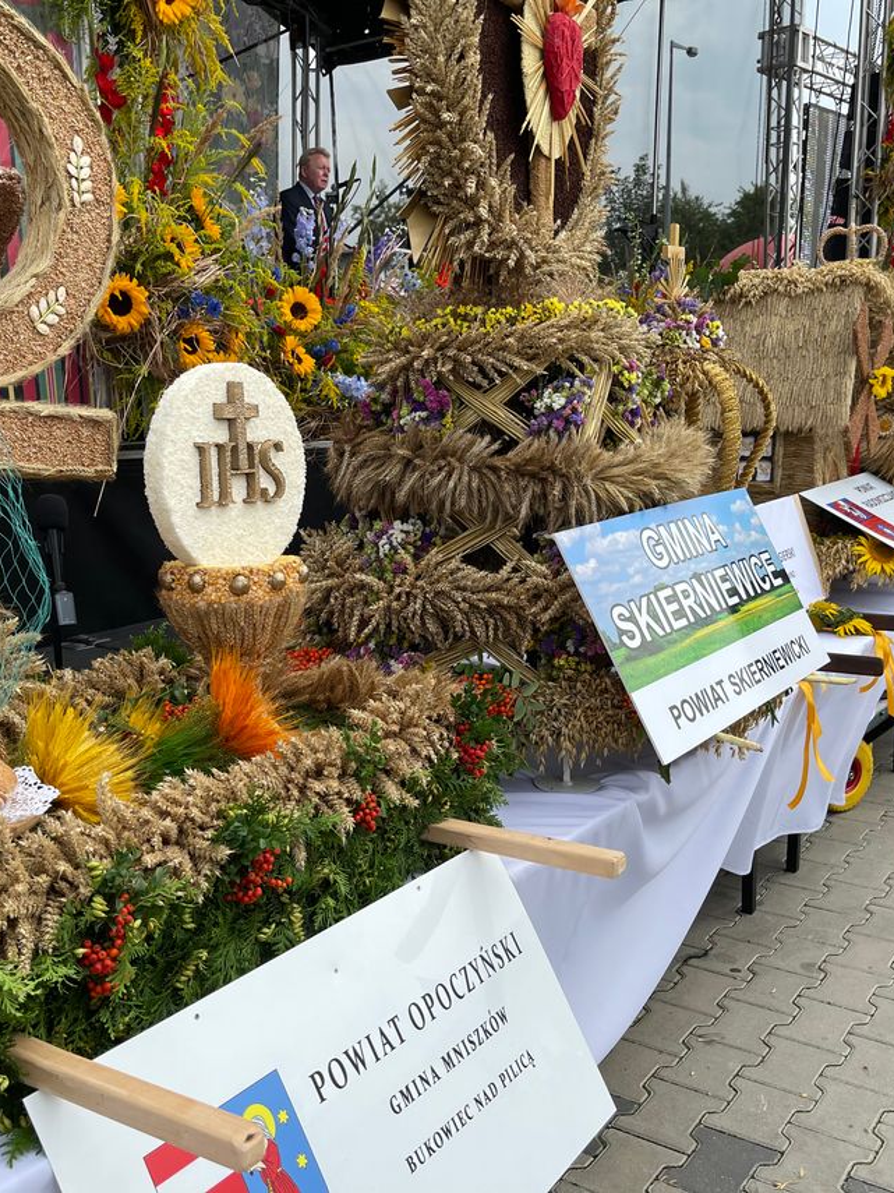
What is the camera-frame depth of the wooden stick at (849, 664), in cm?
285.9
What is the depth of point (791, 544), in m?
3.279
